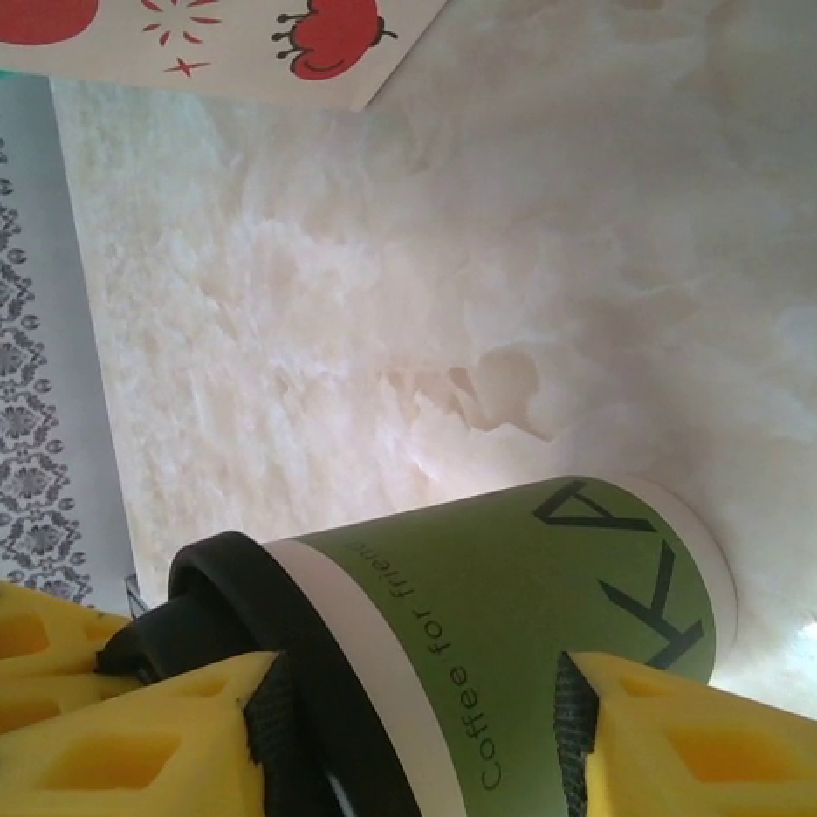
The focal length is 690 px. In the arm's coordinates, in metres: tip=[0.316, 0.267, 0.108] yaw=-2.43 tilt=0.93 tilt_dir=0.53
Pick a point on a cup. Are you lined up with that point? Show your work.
Cup: pixel (562, 594)
Spot straight below the gripper: (782, 504)
Offset right in the image ≈ -0.013 m
Offset up in the image ≈ -0.007 m
Image right, in the arm's axes = (cos(yaw), sin(yaw)) = (cos(-2.43), sin(-2.43)) = (-0.757, -0.653)
Image up, in the arm's axes = (-sin(yaw), cos(yaw)) = (0.653, -0.757)
Move = offset right × image right + offset up × image up = -0.013 × (-0.757, -0.653) + (-0.007) × (0.653, -0.757) = (0.005, 0.014) m
Target = tip + move = (0.316, 0.267) + (0.005, 0.014) = (0.321, 0.281) m
Distance to move = √(0.005² + 0.014²) = 0.015 m
Lined up (within 0.02 m)? 0.015 < 0.02, so yes
